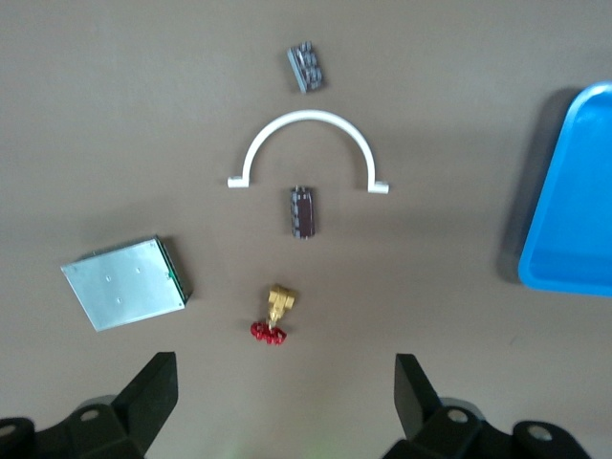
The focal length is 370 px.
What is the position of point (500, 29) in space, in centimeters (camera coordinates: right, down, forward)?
(22.2, -23.7, 42.6)

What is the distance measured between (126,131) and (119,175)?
56 mm

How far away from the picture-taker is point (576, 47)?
43.5cm

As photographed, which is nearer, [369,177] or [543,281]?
[369,177]

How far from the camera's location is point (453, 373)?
57.8cm

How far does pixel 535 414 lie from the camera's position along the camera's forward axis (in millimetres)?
610

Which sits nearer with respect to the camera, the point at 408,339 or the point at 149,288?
the point at 149,288

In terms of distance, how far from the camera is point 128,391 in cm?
11.8

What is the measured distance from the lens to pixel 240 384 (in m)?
0.572

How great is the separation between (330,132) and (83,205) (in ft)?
1.083

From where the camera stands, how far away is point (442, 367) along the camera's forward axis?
574 millimetres

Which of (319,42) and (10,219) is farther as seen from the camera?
(10,219)

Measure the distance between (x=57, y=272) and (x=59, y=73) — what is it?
257 mm

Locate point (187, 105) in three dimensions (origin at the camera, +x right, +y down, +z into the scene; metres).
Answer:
(-0.145, -0.153, 0.442)

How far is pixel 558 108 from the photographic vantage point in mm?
456

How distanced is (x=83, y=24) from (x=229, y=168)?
22.2cm

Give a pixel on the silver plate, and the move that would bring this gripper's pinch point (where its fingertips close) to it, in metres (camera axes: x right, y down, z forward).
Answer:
(125, 281), offset (-0.224, -0.001, 0.308)

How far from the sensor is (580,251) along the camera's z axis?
1.694ft
